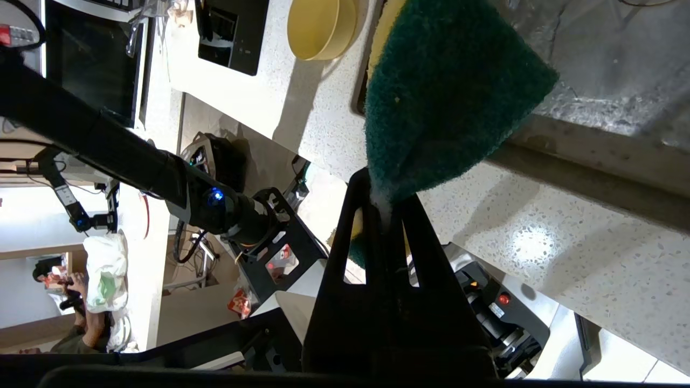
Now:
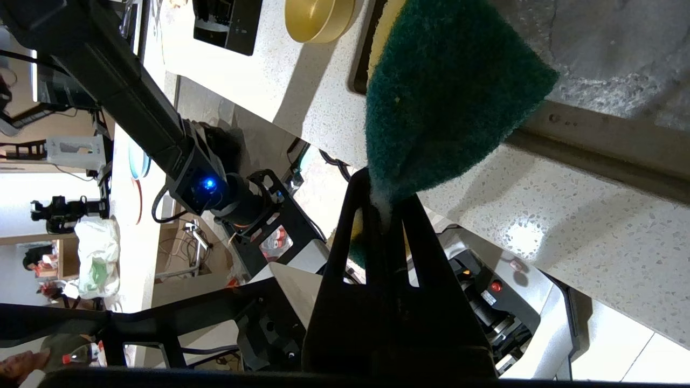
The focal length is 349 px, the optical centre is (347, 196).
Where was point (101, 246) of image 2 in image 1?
[109, 260]
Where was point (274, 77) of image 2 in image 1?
[277, 96]
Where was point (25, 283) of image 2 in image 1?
[34, 294]
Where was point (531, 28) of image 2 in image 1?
[533, 47]
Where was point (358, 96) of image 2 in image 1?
[361, 118]
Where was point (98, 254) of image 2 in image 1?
[107, 268]
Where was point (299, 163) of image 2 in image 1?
[304, 174]
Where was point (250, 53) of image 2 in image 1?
[254, 73]
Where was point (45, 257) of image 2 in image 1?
[54, 269]
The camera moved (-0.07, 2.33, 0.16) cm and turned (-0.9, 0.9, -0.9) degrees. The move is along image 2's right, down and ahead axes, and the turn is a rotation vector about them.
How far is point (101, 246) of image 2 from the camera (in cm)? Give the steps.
Match in image 1: (109, 260)
Lens distortion: small
Without the rotation = (109, 260) rotated by (0.9, -0.9, 0.9) degrees = (101, 251)
Disparity in y = 251 - 246 = 5 px, too small to triangulate
Estimated depth ~ 147.8 cm
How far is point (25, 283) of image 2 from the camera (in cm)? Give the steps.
Match in image 1: (34, 294)
Lens distortion: small
Without the rotation = (34, 294) rotated by (0.9, -0.9, 0.9) degrees = (24, 284)
Disparity in x = 24 - 25 = -1 px, too small to triangulate
Estimated depth ~ 389.3 cm
